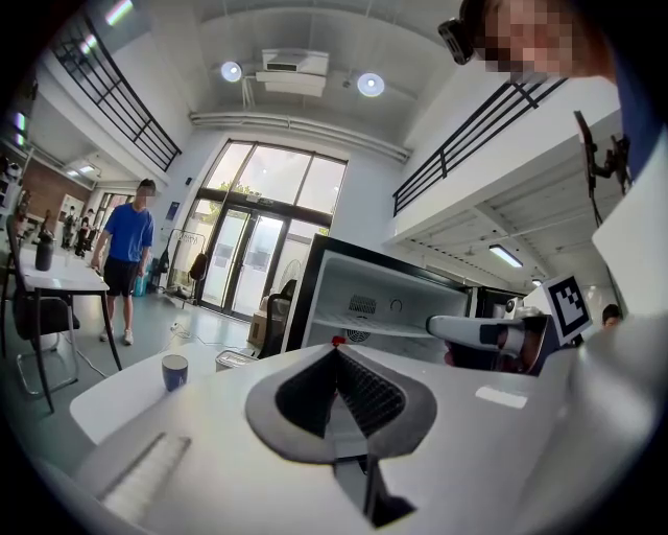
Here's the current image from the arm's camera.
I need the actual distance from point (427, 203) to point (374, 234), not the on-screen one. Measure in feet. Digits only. 4.4
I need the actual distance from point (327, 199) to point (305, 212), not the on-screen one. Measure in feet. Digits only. 2.0
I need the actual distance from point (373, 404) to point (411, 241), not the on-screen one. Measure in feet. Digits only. 12.4
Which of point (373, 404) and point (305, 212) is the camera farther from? point (305, 212)
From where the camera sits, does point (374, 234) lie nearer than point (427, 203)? No.
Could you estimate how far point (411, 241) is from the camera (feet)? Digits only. 11.0
